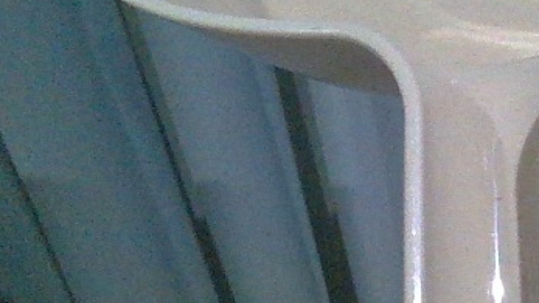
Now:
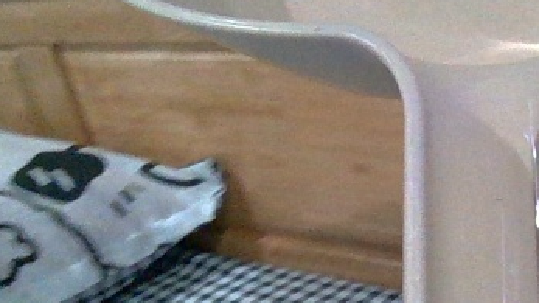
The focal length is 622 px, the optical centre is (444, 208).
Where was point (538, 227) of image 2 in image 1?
moved
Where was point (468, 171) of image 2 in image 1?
moved
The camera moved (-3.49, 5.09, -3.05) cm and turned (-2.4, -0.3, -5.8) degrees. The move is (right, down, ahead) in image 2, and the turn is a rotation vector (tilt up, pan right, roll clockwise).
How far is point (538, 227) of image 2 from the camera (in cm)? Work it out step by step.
In image 1: it moved, so can't triangulate
Depth by eye ≈ 10.0 cm
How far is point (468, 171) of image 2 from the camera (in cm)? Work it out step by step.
In image 1: it moved, so can't triangulate
Depth by eye ≈ 10.2 cm
